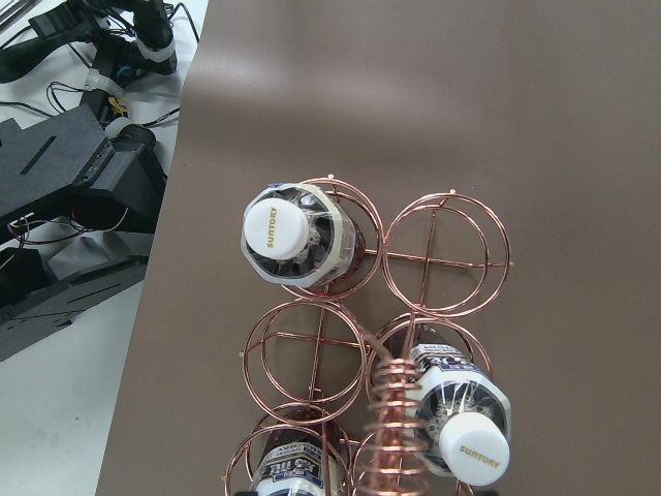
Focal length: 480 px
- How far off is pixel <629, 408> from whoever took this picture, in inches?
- Around 17 inches.
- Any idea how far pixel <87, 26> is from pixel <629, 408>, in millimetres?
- That's roughly 659 millimetres.
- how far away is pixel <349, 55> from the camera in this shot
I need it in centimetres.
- 46 centimetres or so.
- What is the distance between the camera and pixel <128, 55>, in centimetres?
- Approximately 54 centimetres.
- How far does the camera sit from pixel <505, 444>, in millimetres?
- It's roughly 225 millimetres from the lens.
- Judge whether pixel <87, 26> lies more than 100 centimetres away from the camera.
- No
